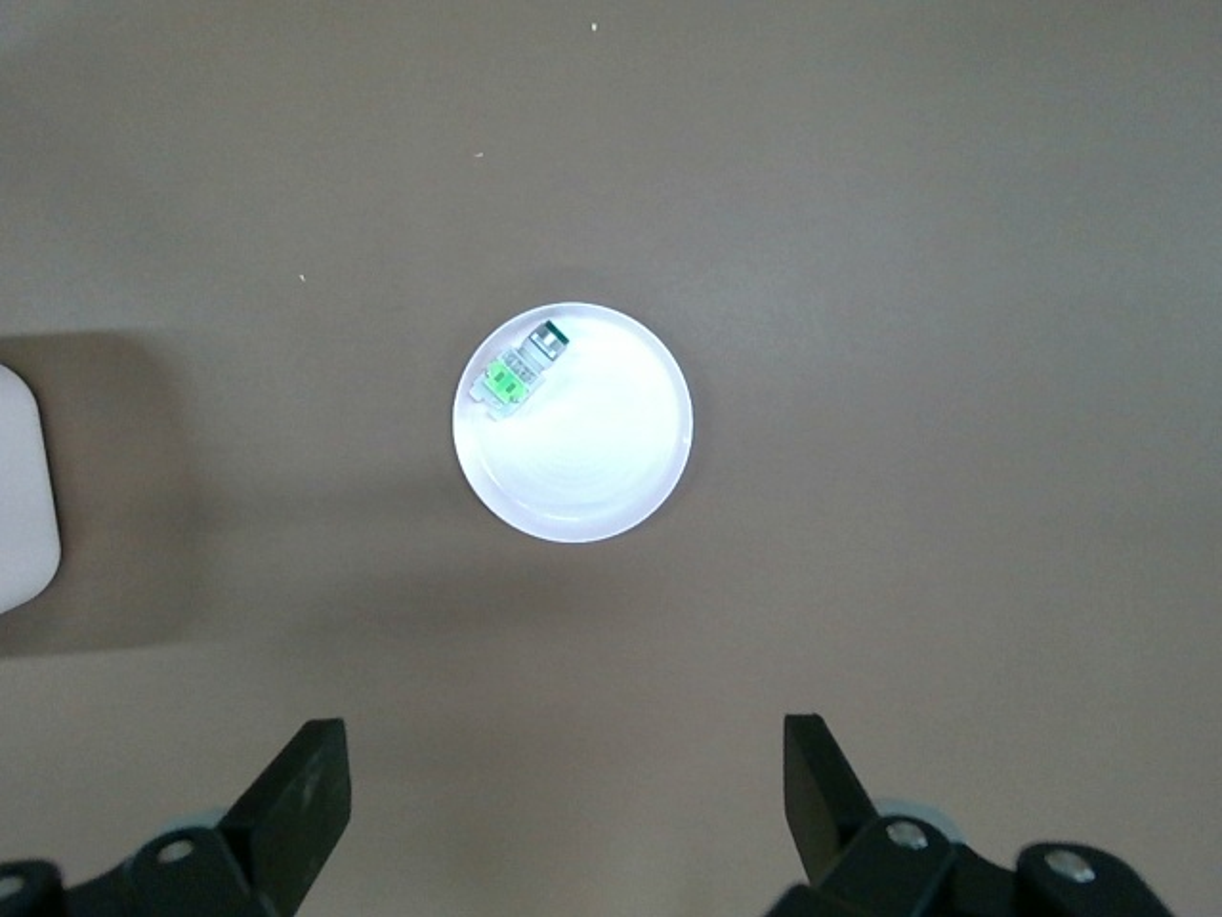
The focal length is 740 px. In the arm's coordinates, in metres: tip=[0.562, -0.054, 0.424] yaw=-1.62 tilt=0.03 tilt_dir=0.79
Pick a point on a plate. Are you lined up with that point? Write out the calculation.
Plate: pixel (579, 467)
Going straight down, the gripper lands at: (609, 485)
Offset right in the image ≈ -0.024 m
Offset up in the image ≈ 0.016 m
Image right, in the arm's axes = (cos(yaw), sin(yaw)) = (cos(-1.62), sin(-1.62)) = (-0.049, -0.999)
Image up, in the arm's axes = (-sin(yaw), cos(yaw)) = (0.999, -0.049)
Move = offset right × image right + offset up × image up = -0.024 × (-0.049, -0.999) + 0.016 × (0.999, -0.049) = (0.017, 0.023) m
Goal = tip + move = (0.562, -0.054) + (0.017, 0.023) = (0.579, -0.031) m
Distance to move = √(0.017² + 0.023²) = 0.029 m
Lined up (within 0.02 m)? 0.029 ≥ 0.02, so no
